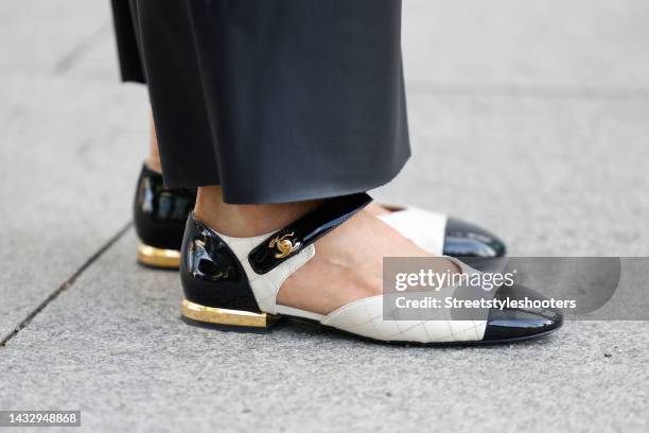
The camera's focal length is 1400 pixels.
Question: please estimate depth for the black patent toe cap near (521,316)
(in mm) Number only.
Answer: 917

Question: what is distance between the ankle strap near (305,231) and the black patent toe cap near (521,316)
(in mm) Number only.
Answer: 152

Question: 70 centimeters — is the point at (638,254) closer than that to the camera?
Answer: nope

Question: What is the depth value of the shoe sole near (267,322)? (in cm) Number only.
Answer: 94.5

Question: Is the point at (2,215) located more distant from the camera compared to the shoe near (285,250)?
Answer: yep

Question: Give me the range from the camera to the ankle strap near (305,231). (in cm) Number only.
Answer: 91.6

